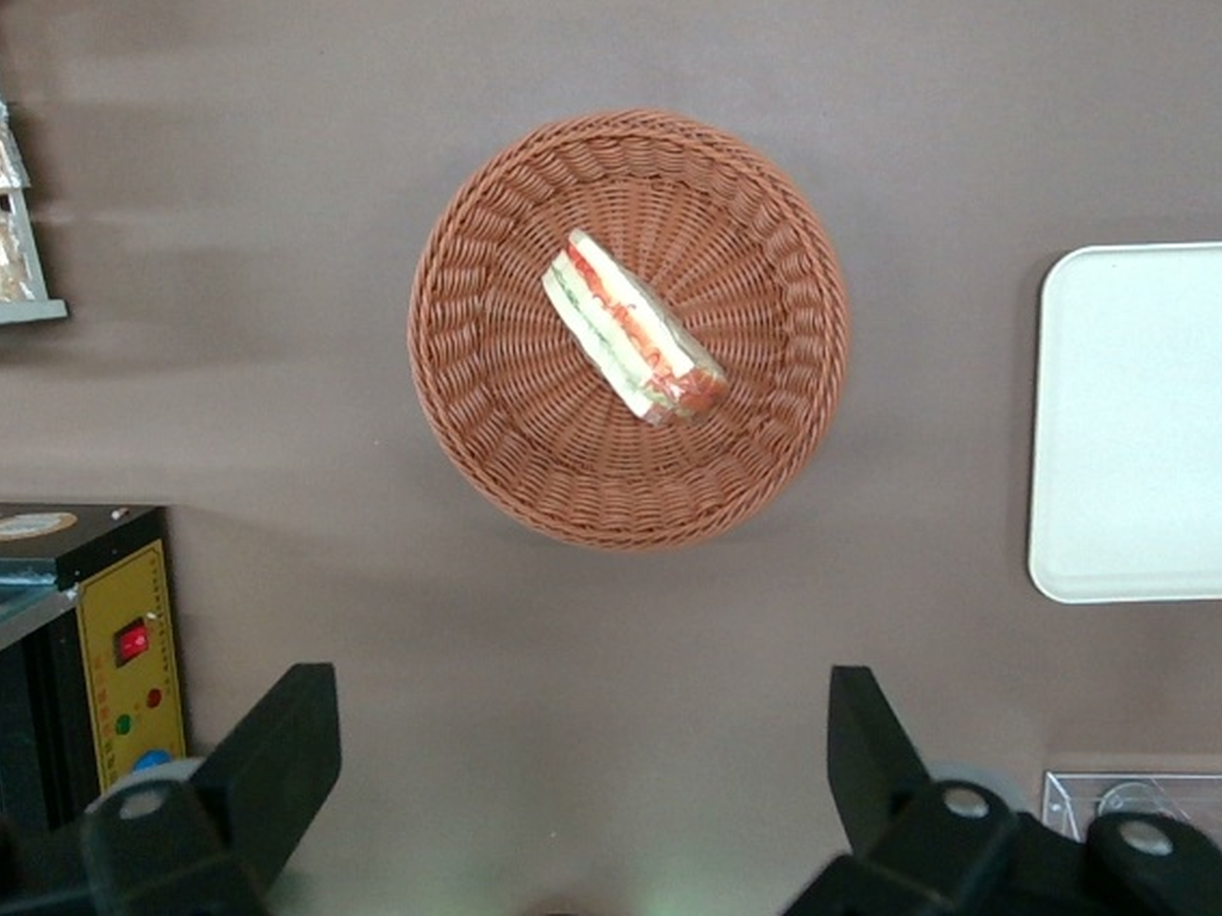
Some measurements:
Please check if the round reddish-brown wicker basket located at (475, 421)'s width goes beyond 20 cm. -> yes
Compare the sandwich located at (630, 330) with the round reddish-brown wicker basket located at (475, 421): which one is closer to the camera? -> sandwich
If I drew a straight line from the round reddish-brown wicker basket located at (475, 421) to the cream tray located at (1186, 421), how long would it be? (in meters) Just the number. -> 0.517
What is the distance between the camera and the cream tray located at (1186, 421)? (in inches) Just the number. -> 24.0
